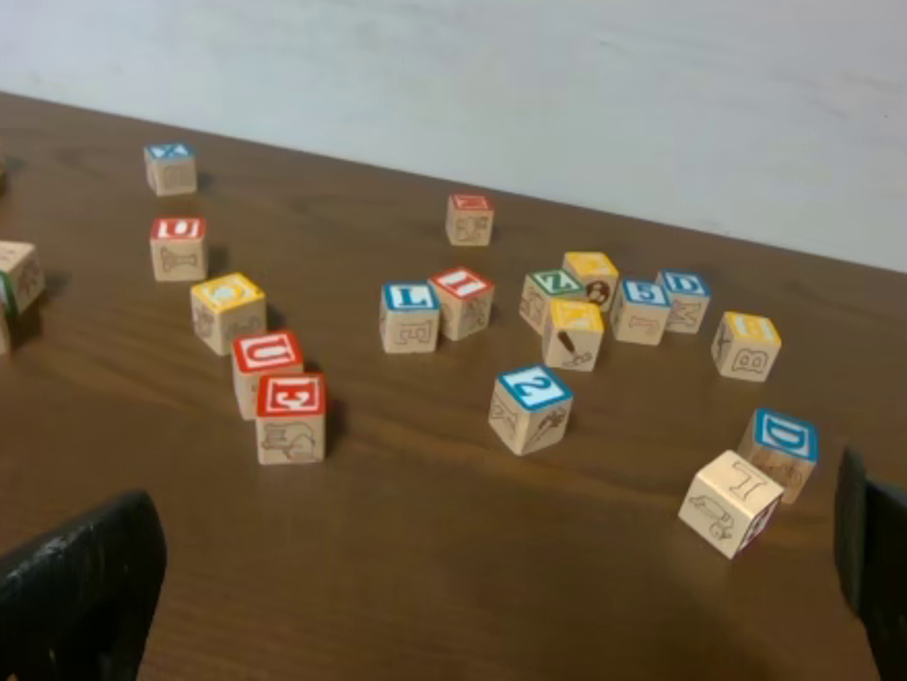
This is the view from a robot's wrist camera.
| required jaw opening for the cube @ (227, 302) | 38 mm |
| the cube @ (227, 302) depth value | 360 mm |
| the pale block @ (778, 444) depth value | 329 mm |
